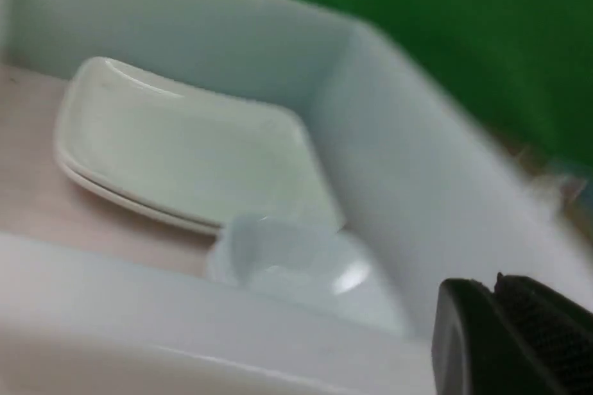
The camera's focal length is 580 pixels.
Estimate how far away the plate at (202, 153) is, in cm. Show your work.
True size ≈ 23.2 cm
Edges: (60, 115), (330, 191)
Apparent size = √((330 - 60)² + (191 - 115)²) = 280 px
Depth = focal length × true size / apparent size = 580 × 23.2 / 280 = 48.1 cm
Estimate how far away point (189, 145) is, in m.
0.512
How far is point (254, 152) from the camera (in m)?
0.537
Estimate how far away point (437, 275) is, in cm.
35.6
